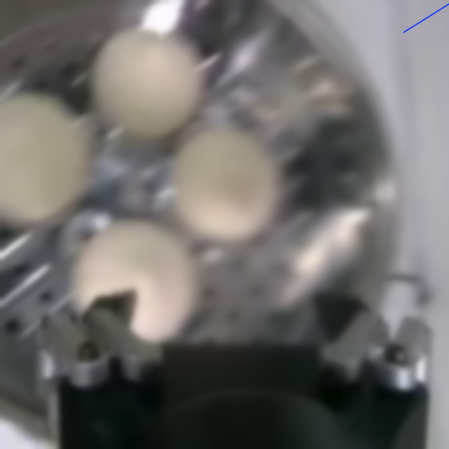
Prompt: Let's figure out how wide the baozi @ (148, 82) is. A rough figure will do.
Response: 8 centimeters.

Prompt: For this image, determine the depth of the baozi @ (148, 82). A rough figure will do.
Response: 31 centimeters.

